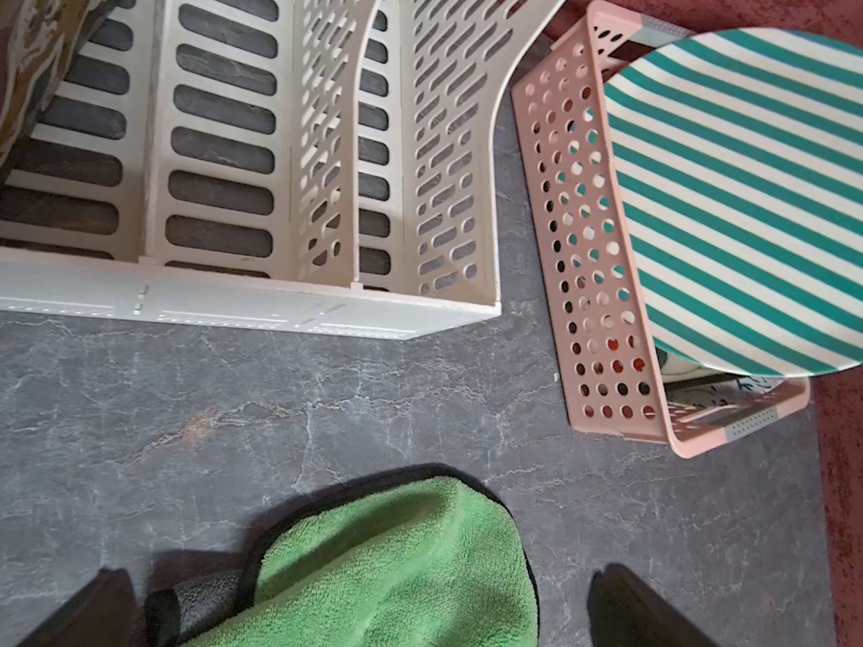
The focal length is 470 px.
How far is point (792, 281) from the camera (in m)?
0.33
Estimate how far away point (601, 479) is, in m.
0.39
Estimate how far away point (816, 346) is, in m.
0.32
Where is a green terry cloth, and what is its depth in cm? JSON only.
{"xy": [383, 628], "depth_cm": 26.1}
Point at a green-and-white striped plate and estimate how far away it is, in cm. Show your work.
Pixel: (791, 276)
Edge pixels: (774, 30), (821, 373)
Apparent size = √((821 - 774)² + (373 - 30)²) = 346 px
Real size ≈ 24.1 cm
Distance = focal length × real size / apparent size = 470 × 24.1 / 346 = 32.7 cm
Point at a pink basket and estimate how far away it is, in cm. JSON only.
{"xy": [599, 317], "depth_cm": 34.4}
